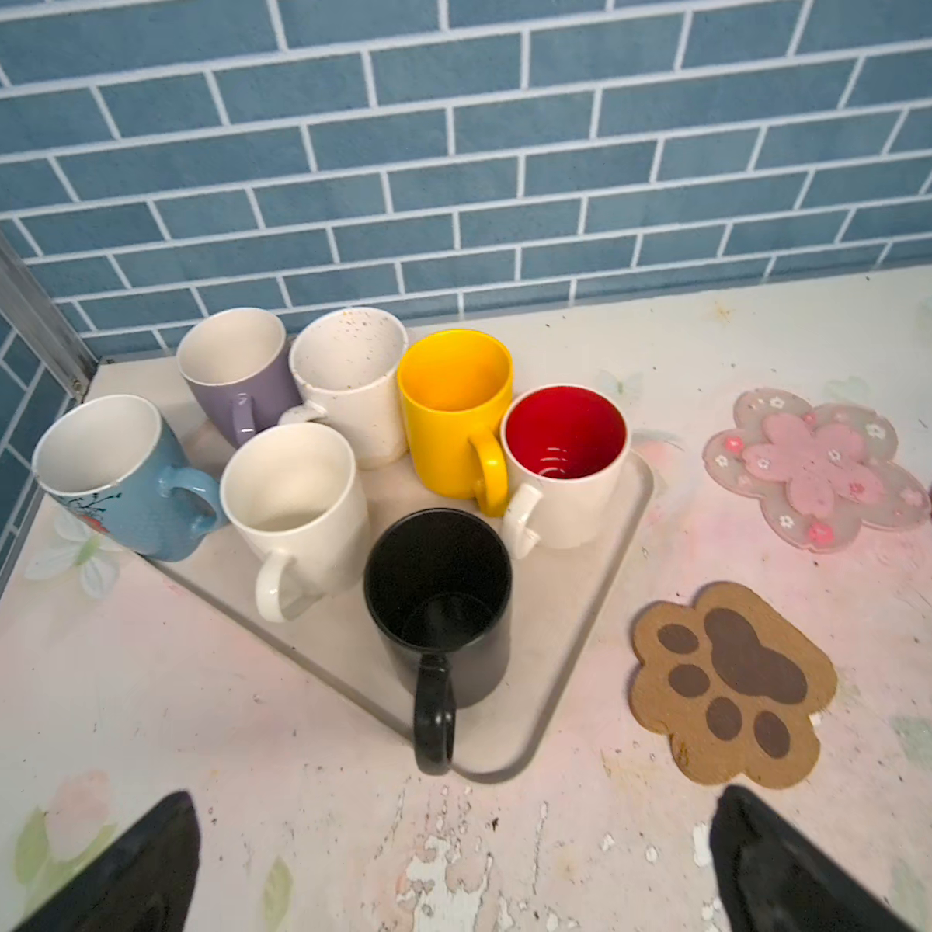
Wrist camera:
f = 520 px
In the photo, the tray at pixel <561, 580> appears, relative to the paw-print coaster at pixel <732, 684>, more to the left.
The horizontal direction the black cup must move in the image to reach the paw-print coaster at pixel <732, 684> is right.
